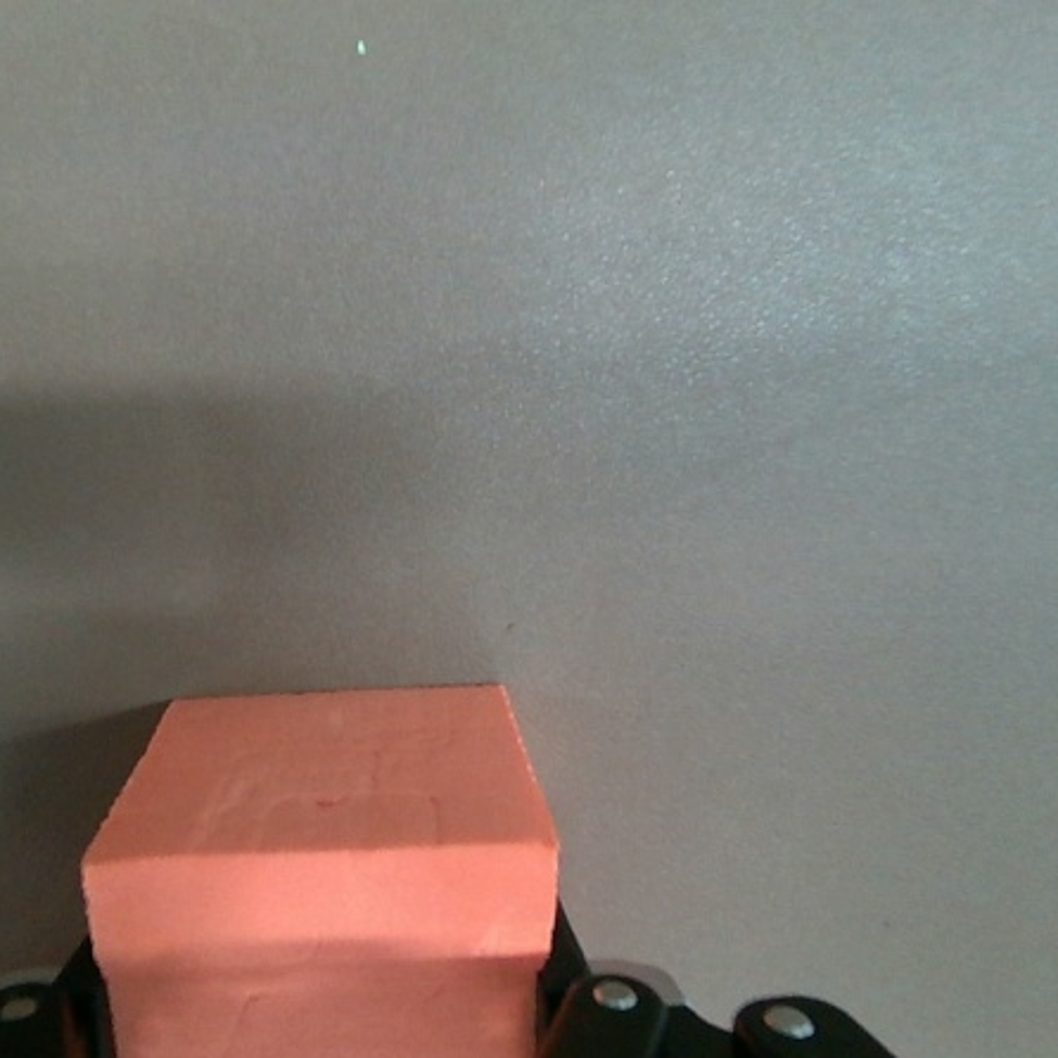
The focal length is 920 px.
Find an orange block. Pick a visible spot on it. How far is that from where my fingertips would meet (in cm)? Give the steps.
Where the fingertips would meet: at (339, 907), depth ≈ 16.4 cm
Orange block: at (323, 871), depth ≈ 11.5 cm
Forward = object depth - fingertip depth = 11.5 - 16.4 = -4.9 cm
Right of the fingertips ≈ 0.1 cm
Down from the fingertips ≈ -2.2 cm
Straight-line distance = sqrt(forward^2 + right^2 + down^2) = sqrt((-4.9)^2 + 0.1^2 + (-2.2)^2) = 5.4 cm
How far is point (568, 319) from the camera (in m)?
0.159
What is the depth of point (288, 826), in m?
0.121
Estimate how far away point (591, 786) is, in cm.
17.9
